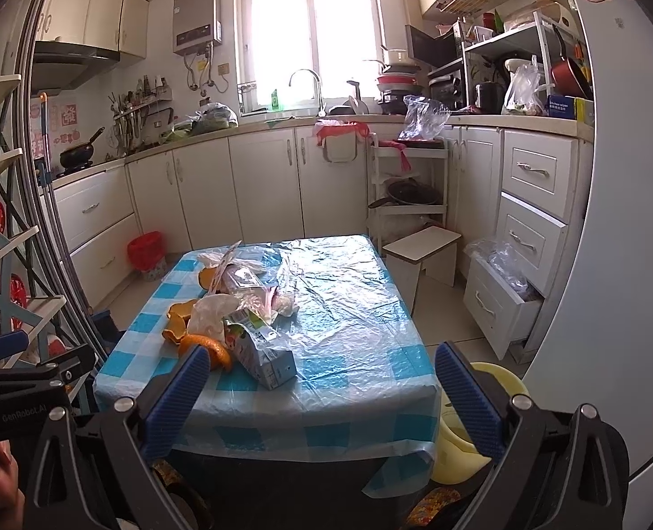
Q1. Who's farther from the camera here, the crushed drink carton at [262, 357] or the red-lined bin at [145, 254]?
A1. The red-lined bin.

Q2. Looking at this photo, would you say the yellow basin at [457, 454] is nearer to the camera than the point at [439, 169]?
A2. Yes.

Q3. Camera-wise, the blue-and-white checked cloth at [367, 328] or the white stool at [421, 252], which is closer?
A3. The blue-and-white checked cloth.

